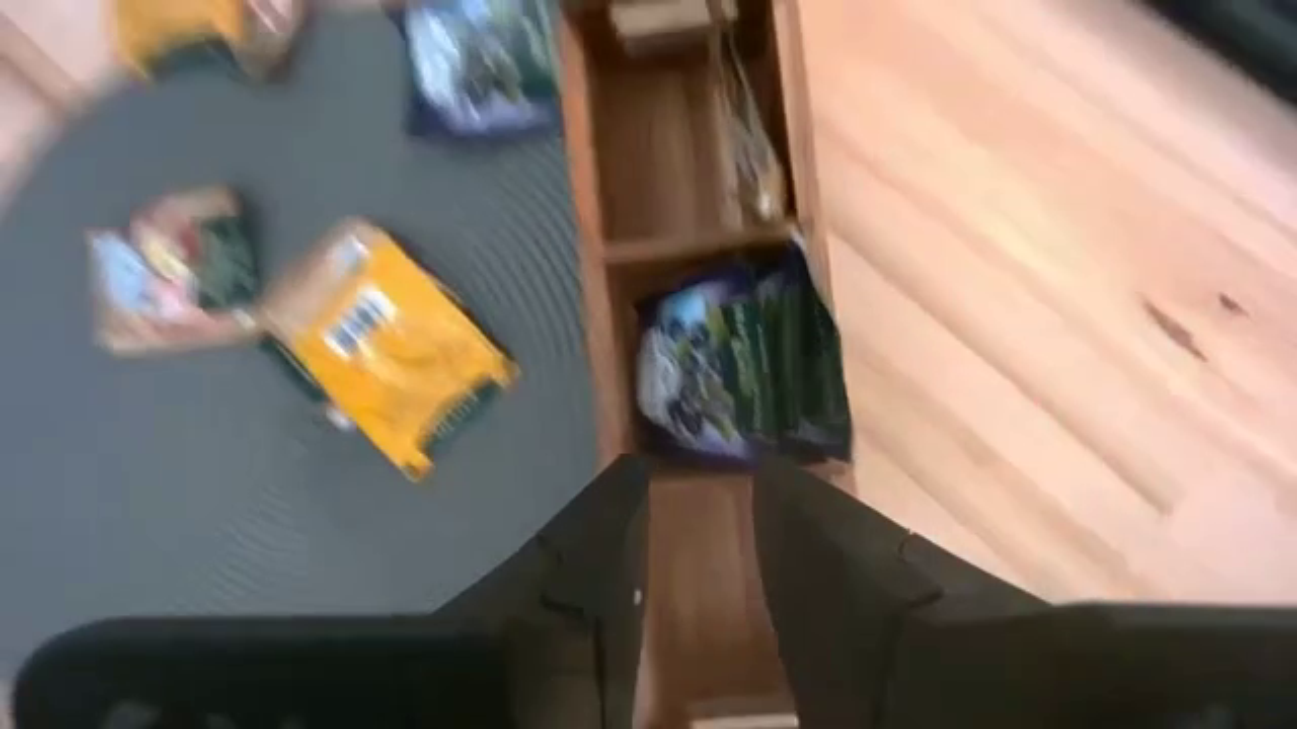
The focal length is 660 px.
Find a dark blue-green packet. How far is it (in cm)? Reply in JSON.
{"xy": [742, 371], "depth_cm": 19.7}
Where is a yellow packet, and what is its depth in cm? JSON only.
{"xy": [386, 345], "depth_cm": 26.3}
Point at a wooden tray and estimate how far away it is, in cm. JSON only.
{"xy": [706, 531], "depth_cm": 23.0}
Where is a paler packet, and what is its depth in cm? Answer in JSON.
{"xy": [752, 152], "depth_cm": 22.5}
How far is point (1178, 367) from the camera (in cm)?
23.2
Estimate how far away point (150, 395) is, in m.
0.290
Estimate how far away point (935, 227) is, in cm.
24.5
